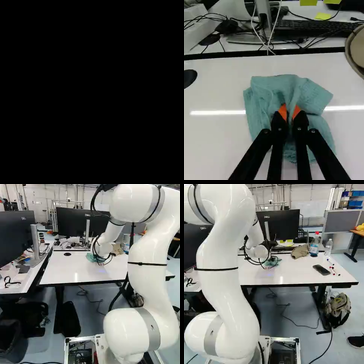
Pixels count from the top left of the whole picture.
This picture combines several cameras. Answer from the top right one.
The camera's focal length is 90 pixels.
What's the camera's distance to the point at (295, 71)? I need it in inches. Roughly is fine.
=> Close to 11in.
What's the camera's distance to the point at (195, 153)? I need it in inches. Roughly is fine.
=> Close to 7in.
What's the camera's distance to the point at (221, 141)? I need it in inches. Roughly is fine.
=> Close to 8in.
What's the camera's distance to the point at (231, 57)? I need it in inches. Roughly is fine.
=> Close to 15in.
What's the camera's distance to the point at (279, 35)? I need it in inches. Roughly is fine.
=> Close to 15in.
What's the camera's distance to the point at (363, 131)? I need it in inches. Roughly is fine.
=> Close to 6in.
